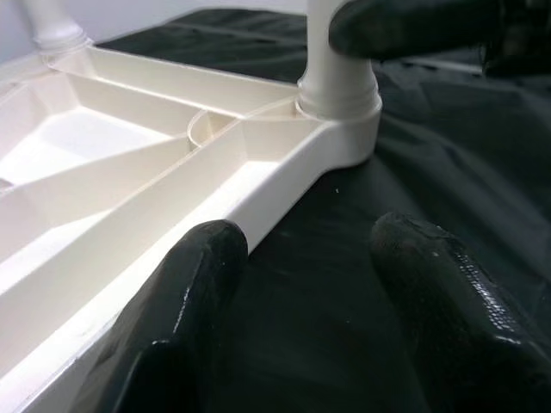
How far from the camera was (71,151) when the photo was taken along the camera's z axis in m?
0.249

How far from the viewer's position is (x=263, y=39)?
43.1 cm

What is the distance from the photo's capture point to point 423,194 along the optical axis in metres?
0.183

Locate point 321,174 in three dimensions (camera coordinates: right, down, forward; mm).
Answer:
(24, -18, 199)

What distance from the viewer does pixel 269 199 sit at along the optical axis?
15.3cm

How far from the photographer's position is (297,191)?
6.96 inches

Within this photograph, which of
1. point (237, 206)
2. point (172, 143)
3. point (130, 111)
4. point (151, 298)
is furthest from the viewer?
point (130, 111)

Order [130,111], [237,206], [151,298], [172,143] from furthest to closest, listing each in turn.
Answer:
[130,111] > [172,143] > [237,206] > [151,298]

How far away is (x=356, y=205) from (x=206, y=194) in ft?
0.259

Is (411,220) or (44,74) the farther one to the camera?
(44,74)

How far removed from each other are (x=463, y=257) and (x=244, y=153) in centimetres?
15.5

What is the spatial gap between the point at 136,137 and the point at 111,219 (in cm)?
12.7

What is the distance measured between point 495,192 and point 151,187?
0.557 ft

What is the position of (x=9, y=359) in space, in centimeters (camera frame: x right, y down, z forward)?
(-9.5, 5.4, 12.1)

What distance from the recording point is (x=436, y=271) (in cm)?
6.7

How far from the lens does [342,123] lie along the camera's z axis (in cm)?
18.6

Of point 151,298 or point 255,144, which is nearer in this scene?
point 151,298

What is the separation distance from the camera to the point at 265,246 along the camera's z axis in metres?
0.163

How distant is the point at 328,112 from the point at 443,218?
79 mm

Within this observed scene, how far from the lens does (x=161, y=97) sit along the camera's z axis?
0.241m

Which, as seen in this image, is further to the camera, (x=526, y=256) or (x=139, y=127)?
(x=139, y=127)

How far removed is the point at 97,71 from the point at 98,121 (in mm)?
65

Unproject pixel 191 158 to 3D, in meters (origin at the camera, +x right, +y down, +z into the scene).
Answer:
(-0.044, -0.023, 0.172)
